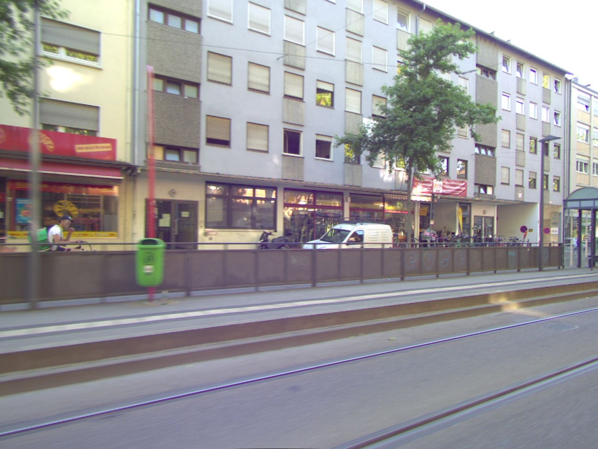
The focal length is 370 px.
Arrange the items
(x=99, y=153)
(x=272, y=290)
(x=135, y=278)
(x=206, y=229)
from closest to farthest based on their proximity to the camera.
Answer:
(x=135, y=278)
(x=272, y=290)
(x=99, y=153)
(x=206, y=229)

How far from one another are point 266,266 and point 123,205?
937cm

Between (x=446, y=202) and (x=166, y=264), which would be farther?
(x=446, y=202)

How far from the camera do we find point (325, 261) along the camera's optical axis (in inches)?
334

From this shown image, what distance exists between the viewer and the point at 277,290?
7163 millimetres

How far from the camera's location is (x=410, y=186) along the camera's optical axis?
21.6 metres

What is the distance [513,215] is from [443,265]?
27.0m

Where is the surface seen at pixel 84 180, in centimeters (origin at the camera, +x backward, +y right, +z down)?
(-1358, -816, -161)

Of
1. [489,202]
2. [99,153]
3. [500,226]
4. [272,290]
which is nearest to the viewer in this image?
[272,290]

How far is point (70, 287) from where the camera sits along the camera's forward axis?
5653 millimetres

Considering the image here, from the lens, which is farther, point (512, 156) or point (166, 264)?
point (512, 156)

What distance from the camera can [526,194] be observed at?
103 ft

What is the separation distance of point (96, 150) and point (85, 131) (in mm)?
1450

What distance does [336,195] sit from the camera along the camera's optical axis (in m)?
24.3

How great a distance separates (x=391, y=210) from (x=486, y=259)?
13.6 meters

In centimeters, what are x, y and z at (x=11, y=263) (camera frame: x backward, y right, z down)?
(-525, -428, 56)

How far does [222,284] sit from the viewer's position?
23.2 feet

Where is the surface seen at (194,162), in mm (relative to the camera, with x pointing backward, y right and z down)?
(-15951, -4616, -2613)

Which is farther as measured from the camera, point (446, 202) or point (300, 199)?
point (446, 202)

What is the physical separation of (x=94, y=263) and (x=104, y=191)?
31.0ft

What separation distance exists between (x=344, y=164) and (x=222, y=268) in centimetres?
1464

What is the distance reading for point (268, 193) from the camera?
18386 millimetres

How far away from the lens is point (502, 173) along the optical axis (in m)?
29.6
